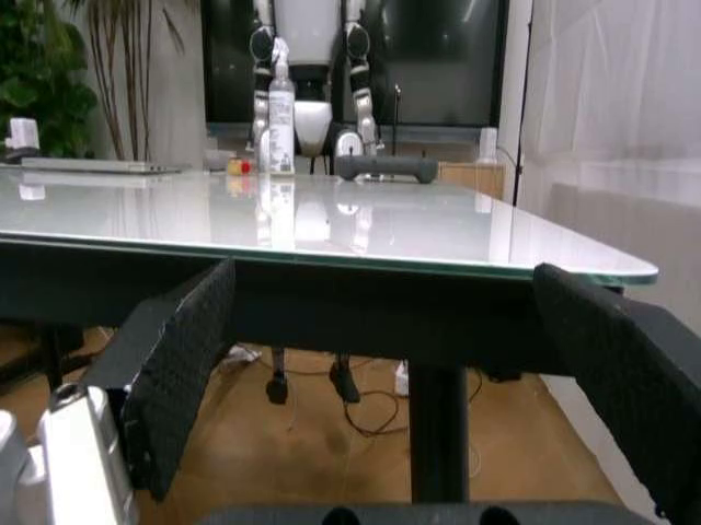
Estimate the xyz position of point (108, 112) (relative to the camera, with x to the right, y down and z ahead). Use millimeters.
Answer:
(-1695, -806, 2498)

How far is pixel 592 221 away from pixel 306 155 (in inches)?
39.95

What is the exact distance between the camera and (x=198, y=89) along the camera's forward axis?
8.669 feet

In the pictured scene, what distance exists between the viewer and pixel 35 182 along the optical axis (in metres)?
0.521

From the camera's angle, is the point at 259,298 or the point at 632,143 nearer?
the point at 259,298

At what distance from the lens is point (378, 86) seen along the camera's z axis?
2.255 m

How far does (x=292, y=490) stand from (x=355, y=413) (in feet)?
1.437

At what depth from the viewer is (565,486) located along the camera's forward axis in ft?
3.945

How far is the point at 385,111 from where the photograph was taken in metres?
2.288

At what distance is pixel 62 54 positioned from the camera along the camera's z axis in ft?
7.698

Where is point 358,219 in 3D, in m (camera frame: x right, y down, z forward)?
(0.009, -0.029, 0.305)

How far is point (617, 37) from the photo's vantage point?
1.118m

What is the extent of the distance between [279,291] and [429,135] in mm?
2248

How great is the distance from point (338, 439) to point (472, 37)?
1897 millimetres

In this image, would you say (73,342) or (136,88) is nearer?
(73,342)

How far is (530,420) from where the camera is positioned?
1.512m

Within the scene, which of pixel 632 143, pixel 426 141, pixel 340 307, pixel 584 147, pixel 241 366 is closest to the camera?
pixel 340 307

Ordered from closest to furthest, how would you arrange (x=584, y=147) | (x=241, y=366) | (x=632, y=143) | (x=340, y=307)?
(x=340, y=307) < (x=632, y=143) < (x=584, y=147) < (x=241, y=366)

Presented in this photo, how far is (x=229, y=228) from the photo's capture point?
249 mm

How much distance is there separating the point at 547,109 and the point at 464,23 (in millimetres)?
786

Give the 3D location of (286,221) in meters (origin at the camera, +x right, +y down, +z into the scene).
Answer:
(-0.048, -0.025, 0.281)

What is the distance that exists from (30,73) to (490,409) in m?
3.116
